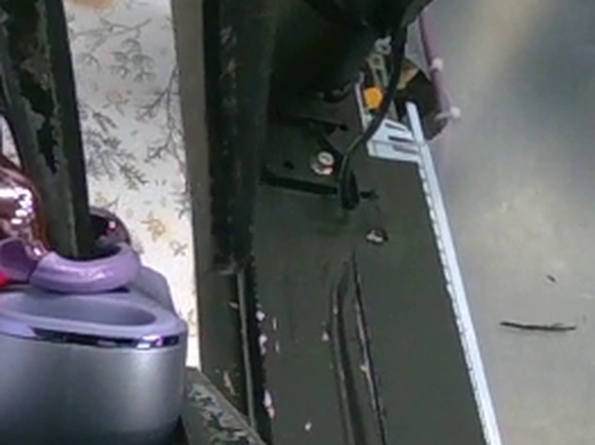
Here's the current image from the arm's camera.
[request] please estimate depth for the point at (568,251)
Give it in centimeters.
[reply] About 64.7 cm
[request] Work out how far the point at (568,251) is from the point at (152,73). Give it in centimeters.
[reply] About 27.9 cm
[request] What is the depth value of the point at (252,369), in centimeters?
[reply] About 50.4 cm
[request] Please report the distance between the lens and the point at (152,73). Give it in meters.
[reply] About 0.603 m
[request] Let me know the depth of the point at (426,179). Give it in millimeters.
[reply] About 635 mm
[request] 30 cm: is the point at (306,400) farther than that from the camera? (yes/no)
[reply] Yes
